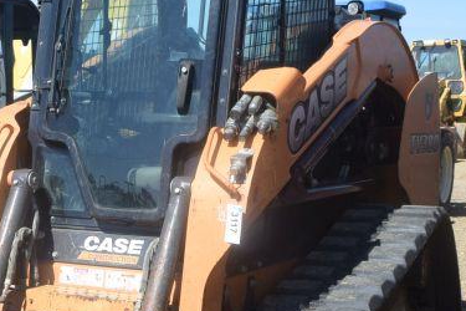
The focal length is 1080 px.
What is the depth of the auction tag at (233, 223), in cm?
455.1
